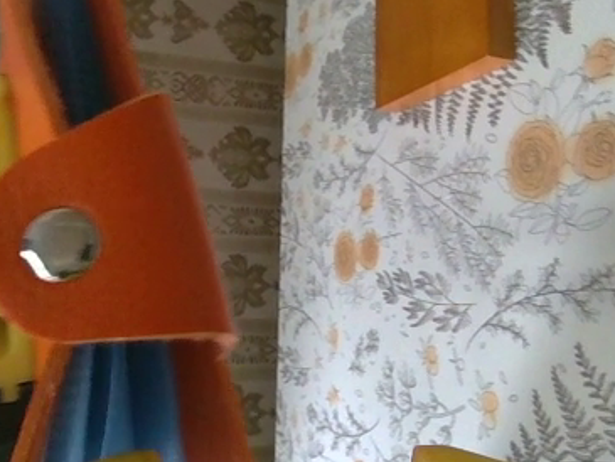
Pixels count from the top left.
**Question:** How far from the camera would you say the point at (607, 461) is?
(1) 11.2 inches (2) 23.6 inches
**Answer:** 1

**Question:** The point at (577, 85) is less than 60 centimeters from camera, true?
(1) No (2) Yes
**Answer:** 2

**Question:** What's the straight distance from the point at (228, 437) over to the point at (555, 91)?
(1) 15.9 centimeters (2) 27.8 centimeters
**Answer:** 2

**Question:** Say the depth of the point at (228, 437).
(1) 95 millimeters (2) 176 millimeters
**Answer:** 1

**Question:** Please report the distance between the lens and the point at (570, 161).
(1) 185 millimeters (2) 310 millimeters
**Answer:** 2

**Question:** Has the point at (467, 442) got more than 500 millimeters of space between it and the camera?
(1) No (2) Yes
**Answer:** 1

